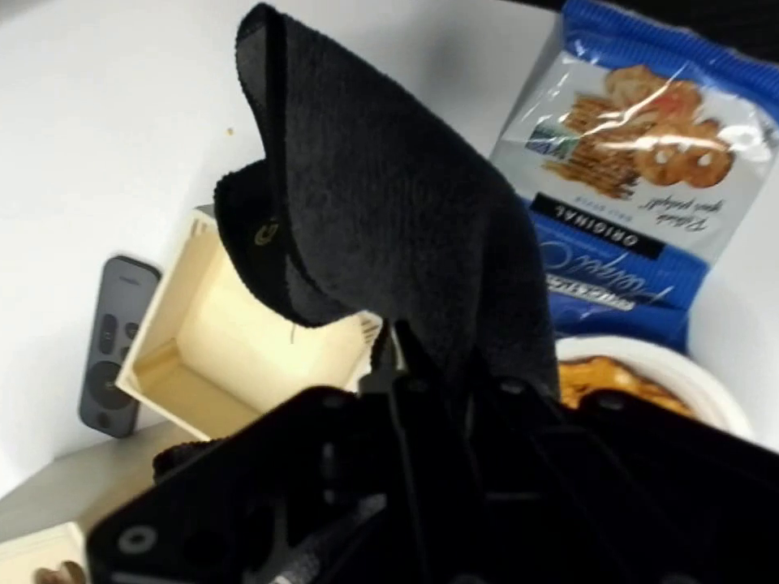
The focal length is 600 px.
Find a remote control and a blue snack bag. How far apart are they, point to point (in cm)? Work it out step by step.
Remote control: pixel (128, 276), depth ≈ 42.8 cm
Blue snack bag: pixel (655, 120), depth ≈ 31.8 cm
Gap across the image ≈ 32.6 cm
Depth gap = 42.8 − 31.8 = 11.0 cm
Straight-line distance = √(gap across the image² + depth gap²) = √(32.6² + 11.0²) = 34.4 cm
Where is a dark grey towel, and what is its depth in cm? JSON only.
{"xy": [373, 220], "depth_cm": 15.6}
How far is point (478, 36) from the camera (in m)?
0.34
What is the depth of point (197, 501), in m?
0.09
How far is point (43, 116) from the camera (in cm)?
42.1
